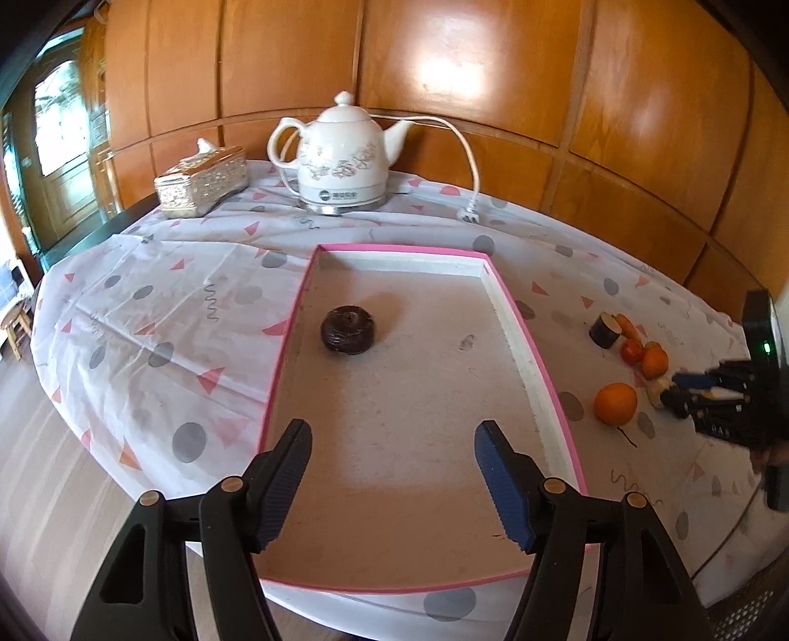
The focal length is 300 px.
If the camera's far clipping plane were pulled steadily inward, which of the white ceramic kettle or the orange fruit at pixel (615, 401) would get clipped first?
The white ceramic kettle.
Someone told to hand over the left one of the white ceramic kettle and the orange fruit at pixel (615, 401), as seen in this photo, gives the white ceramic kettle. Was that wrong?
No.
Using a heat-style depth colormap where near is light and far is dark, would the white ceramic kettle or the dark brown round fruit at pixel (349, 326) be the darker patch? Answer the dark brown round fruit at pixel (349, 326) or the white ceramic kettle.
The white ceramic kettle.
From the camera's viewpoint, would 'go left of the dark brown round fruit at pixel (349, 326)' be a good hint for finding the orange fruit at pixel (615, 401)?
No.
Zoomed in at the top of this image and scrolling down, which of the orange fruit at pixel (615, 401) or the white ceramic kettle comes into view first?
The white ceramic kettle.
